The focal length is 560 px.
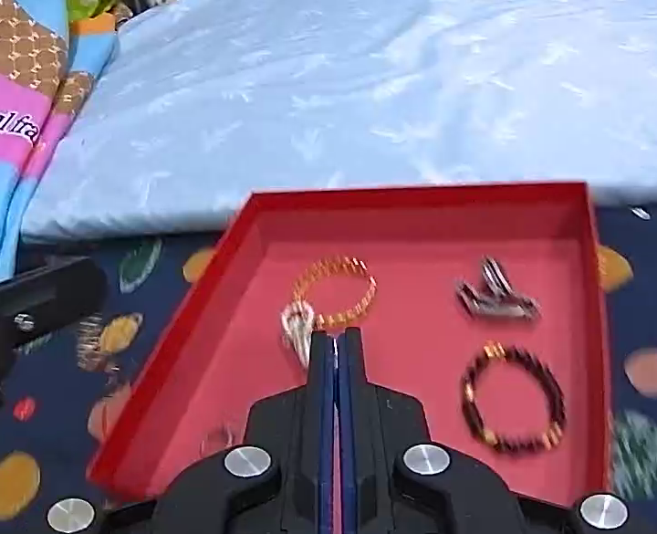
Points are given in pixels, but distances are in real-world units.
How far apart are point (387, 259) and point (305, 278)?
0.06 metres

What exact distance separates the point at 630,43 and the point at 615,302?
0.33 metres

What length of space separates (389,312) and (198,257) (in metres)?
0.18

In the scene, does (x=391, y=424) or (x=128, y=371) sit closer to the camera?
(x=391, y=424)

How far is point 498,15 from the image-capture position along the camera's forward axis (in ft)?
1.96

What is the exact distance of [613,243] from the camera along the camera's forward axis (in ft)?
1.13

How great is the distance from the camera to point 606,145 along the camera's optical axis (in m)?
0.38

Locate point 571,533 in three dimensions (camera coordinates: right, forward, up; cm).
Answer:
(3.3, 6.8, -3.8)

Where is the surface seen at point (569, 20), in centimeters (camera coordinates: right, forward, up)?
(27.3, 55.1, 27.2)

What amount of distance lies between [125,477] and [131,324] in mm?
155

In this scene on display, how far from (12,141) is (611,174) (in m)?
0.60

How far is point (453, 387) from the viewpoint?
30.6 cm

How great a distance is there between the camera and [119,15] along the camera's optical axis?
0.92 metres

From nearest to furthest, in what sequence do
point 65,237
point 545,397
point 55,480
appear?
point 545,397 < point 55,480 < point 65,237

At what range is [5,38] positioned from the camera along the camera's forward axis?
24.40 inches

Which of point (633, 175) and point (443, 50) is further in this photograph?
point (443, 50)

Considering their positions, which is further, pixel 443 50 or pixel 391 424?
pixel 443 50

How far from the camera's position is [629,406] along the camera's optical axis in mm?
262

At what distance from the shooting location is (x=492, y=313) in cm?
32.6

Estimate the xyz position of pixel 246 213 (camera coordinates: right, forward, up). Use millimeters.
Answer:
(-59, 407, 39)

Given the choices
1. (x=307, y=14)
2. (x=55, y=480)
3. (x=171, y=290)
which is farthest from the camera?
(x=307, y=14)

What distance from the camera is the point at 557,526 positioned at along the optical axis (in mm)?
72
